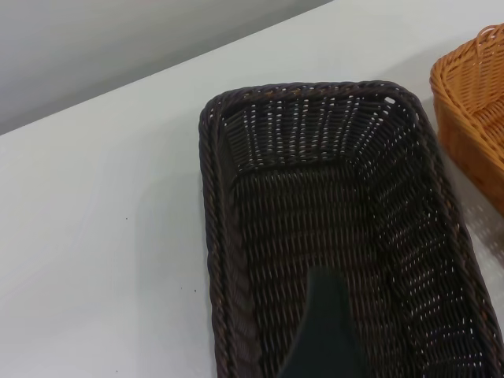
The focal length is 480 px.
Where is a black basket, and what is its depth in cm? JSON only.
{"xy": [315, 197], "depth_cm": 49.9}
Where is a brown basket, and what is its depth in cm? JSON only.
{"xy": [473, 102], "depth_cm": 53.4}
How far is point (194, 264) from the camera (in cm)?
47.6
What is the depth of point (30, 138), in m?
0.547
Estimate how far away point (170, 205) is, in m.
0.507
